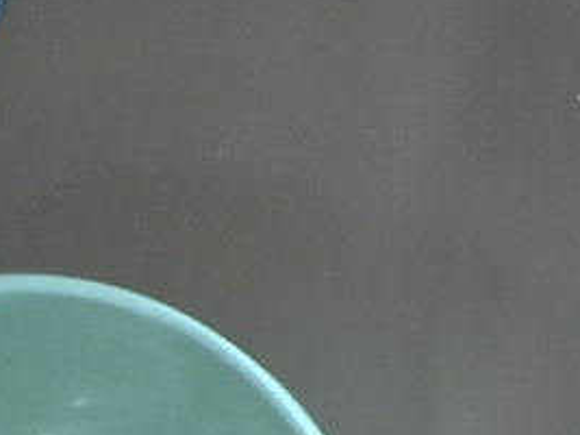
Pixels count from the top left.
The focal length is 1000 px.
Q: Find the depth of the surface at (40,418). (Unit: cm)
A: 22.9 cm, roughly.
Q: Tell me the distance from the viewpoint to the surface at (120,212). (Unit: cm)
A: It's roughly 24.5 cm from the lens.
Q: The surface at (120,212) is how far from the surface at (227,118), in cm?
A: Estimated: 3.3 cm.
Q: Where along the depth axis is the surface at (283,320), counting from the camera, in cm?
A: I'd estimate 23.3 cm.
